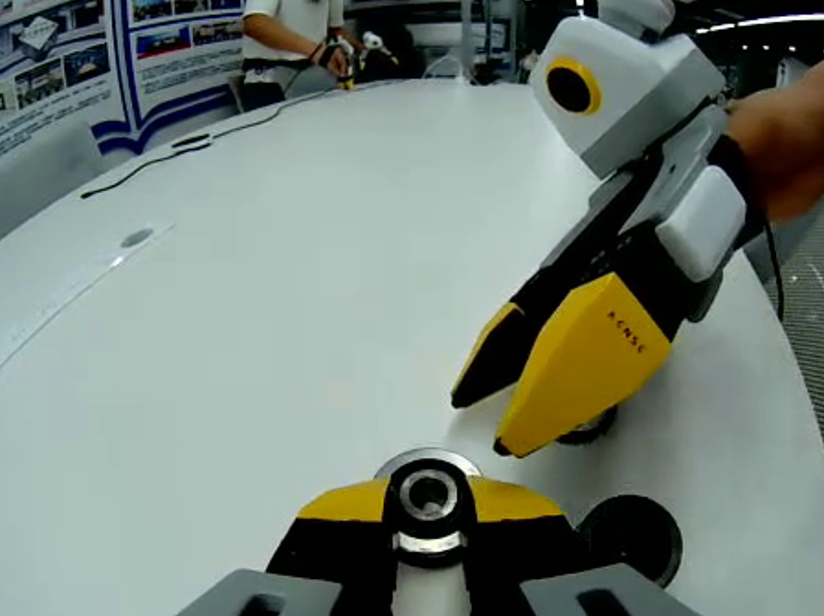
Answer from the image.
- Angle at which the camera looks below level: 38 deg
